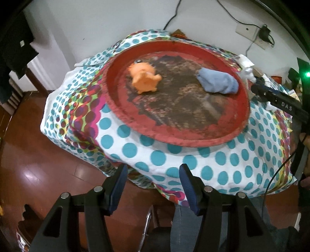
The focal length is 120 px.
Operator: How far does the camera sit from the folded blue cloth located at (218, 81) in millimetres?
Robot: About 206 millimetres from the camera.
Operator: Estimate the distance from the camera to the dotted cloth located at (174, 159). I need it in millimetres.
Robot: The camera is 176 millimetres from the dotted cloth located at (174, 159).
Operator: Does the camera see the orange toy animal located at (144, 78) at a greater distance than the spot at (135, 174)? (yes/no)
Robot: no
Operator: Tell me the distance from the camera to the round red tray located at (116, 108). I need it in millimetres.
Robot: The depth is 165 millimetres.
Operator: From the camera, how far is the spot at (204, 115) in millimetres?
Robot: Looks like 209 millimetres.
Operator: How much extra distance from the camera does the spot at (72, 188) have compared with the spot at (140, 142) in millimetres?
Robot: 476 millimetres, approximately.
